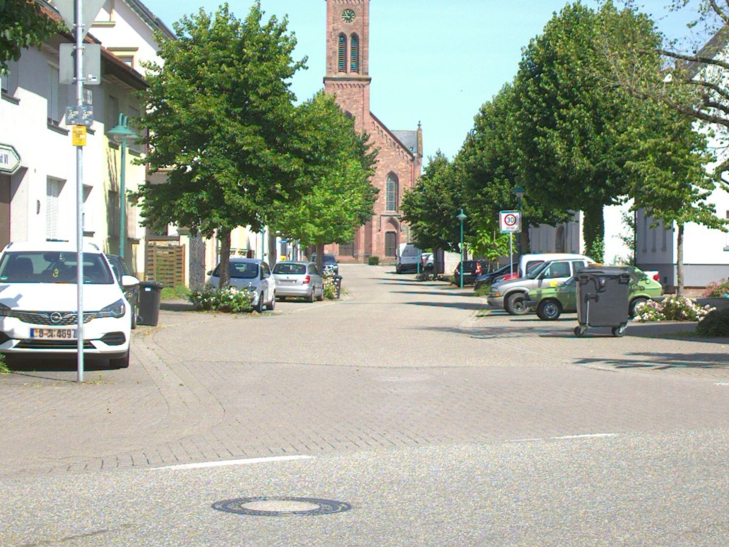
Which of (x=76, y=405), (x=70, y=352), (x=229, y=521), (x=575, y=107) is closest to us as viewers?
(x=229, y=521)

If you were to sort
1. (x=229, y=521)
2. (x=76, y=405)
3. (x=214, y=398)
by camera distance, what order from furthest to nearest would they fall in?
(x=214, y=398)
(x=76, y=405)
(x=229, y=521)

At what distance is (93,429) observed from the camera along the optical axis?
14346 mm

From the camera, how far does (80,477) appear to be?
11.5m

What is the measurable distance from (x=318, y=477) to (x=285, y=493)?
0.59 meters

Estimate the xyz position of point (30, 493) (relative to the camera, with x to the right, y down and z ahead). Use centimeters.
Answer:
(-194, 127, 1062)

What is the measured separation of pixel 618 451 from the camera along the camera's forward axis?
13.4 meters

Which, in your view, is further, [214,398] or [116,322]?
[116,322]

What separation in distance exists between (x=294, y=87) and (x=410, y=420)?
3527 cm

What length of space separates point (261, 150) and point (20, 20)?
29.6 meters

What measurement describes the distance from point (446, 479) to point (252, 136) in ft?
127

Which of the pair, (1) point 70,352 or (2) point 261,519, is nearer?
(2) point 261,519

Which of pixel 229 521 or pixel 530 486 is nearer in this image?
pixel 229 521

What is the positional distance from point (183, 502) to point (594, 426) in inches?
220

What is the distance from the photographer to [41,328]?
20.5m

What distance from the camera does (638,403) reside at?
17153mm

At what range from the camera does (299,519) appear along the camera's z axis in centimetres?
991

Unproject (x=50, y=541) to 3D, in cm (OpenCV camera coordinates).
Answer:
(-155, 131, 901)

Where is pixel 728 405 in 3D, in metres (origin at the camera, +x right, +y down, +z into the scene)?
(3.43, 1.24, 17.15)

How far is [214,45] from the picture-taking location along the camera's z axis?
164 ft

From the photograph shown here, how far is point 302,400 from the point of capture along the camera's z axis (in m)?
17.5

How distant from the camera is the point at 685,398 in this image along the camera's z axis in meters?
17.8

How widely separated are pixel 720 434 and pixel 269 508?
5534mm
